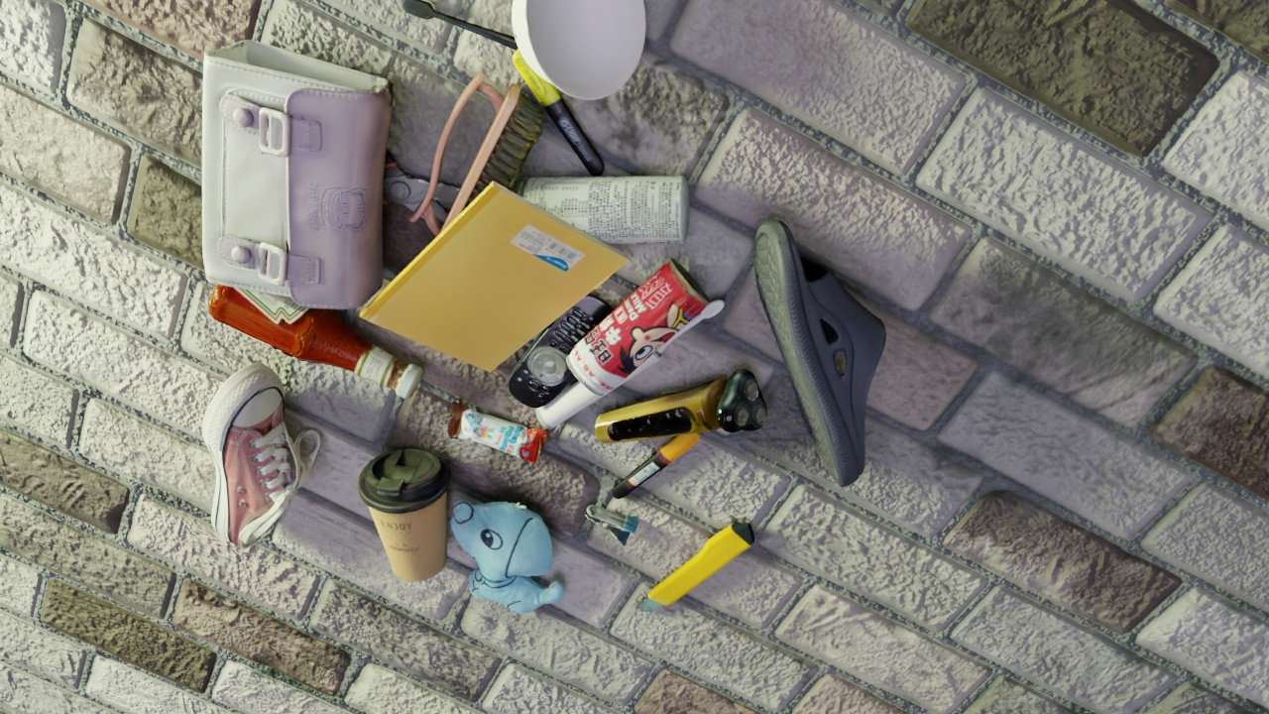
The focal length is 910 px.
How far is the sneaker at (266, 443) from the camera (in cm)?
93.6
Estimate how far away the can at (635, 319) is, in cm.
81.9
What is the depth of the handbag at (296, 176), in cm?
77.6
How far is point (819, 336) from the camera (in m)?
0.76
